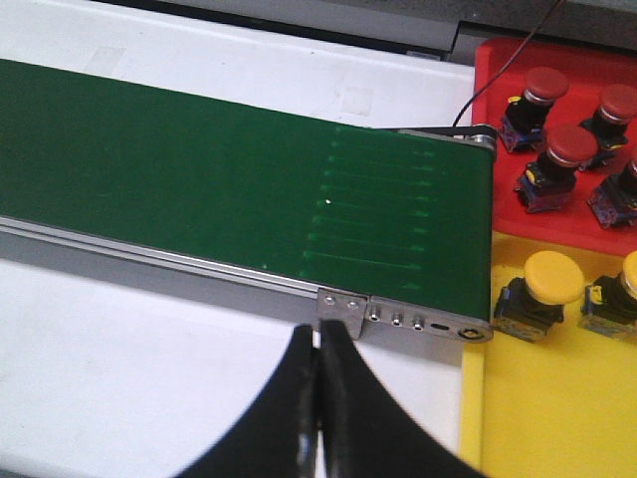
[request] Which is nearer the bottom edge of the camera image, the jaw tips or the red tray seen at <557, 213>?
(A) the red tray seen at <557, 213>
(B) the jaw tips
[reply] B
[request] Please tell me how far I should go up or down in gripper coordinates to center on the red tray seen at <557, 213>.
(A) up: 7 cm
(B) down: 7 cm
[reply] B
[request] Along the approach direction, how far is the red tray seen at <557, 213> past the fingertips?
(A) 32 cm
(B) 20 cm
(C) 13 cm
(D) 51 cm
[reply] A
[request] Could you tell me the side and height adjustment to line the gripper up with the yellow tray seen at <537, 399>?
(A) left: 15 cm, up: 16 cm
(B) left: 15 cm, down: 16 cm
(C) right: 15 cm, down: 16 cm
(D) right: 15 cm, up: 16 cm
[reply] C
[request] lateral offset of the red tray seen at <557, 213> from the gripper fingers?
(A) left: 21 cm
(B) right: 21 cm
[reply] B
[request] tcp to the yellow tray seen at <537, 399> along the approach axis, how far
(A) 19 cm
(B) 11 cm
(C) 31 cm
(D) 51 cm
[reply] A
